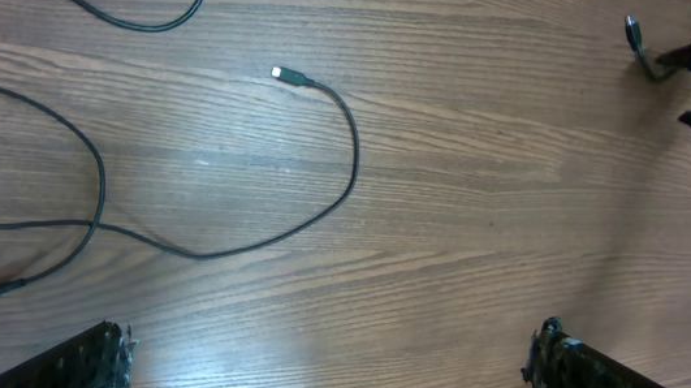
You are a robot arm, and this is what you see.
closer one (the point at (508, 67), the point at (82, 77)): The point at (82, 77)
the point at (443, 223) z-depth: 49 centimetres
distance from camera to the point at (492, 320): 53 centimetres
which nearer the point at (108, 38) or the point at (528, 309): The point at (108, 38)
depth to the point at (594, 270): 59 centimetres
